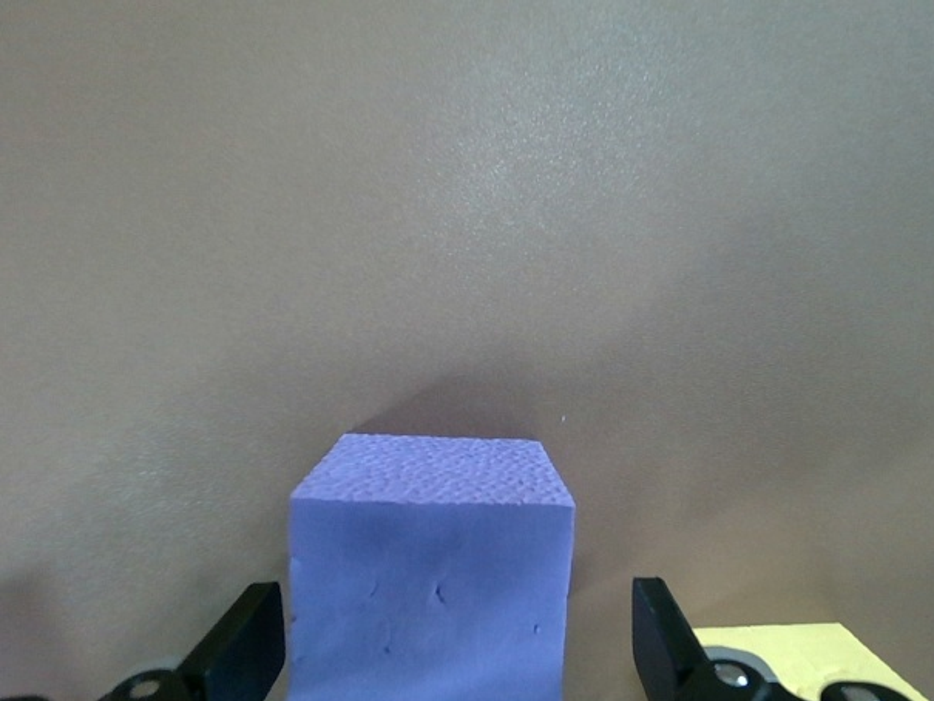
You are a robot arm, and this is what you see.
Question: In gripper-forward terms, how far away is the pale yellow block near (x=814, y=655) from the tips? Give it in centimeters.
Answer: 1.3 centimeters from the fingertips.

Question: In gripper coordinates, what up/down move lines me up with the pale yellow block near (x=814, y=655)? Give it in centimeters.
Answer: It's 2.9 centimeters down.

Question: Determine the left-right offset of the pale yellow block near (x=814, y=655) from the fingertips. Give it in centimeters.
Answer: Just about 10.8 centimeters right.

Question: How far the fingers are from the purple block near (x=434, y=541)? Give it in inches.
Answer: Around 1.7 inches to the purple block near (x=434, y=541).

